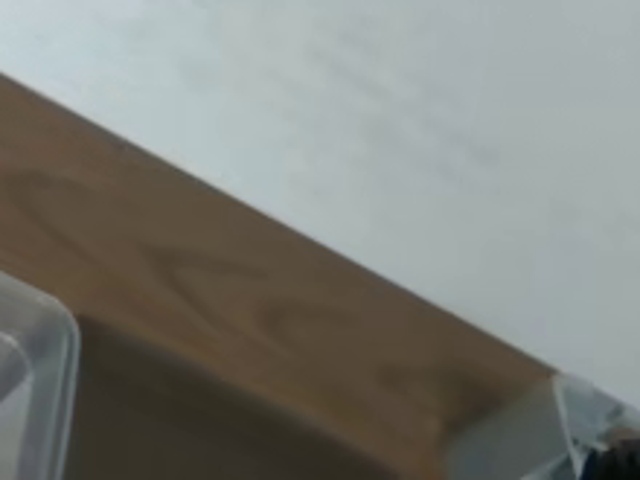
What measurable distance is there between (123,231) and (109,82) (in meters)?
0.11

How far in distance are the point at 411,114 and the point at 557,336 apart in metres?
0.27

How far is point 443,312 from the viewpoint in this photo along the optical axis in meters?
0.83

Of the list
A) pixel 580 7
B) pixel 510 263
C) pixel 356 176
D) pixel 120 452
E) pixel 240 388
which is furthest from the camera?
pixel 510 263

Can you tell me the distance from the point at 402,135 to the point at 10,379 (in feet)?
1.21

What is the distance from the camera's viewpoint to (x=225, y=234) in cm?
70.3

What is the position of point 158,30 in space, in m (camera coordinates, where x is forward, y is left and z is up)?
(0.638, 0.112, 0.144)

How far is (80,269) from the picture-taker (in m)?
0.59

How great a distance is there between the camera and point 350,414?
2.199ft

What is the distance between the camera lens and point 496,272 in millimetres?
803

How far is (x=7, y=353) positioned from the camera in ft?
1.43

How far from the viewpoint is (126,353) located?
562mm

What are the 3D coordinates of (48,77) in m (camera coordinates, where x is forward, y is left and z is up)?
(0.655, 0.196, 0.117)

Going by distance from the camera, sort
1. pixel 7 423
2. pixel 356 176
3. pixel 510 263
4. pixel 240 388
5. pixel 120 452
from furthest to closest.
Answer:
pixel 510 263
pixel 356 176
pixel 240 388
pixel 120 452
pixel 7 423

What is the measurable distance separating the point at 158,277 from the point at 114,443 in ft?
0.45

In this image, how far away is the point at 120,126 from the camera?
689mm

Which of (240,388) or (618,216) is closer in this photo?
(240,388)

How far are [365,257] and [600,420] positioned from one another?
20.8 cm

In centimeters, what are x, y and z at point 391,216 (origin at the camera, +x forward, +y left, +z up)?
(76.0, -5.1, 1.9)

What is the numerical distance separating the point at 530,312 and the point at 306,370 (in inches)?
9.73

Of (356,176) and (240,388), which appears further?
(356,176)

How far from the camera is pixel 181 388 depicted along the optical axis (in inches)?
22.62
